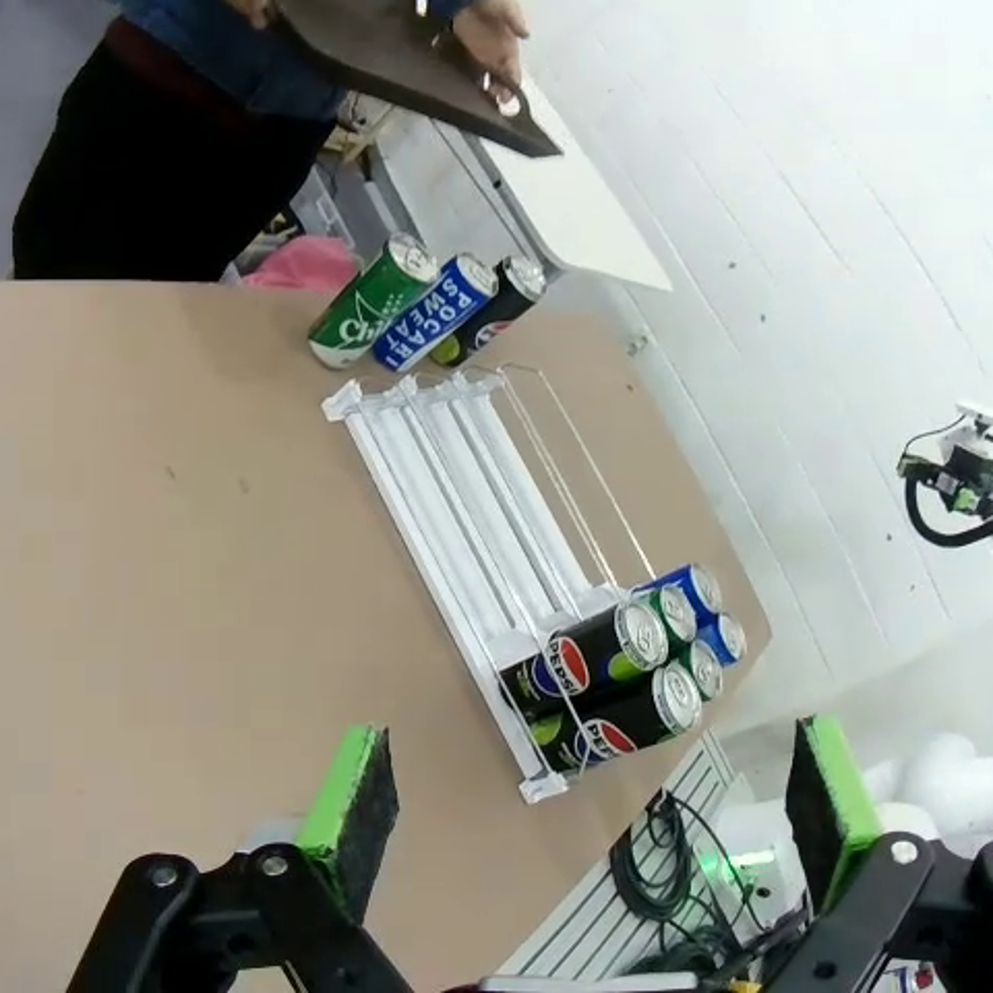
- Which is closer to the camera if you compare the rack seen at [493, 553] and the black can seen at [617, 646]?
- the black can
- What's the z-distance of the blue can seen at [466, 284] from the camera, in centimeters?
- 65.3cm
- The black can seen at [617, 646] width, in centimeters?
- 5.0cm
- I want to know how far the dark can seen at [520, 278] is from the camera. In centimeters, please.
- 70.2cm
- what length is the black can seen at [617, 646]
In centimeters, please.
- 13.6cm
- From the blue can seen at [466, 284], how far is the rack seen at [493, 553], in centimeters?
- 24.6cm
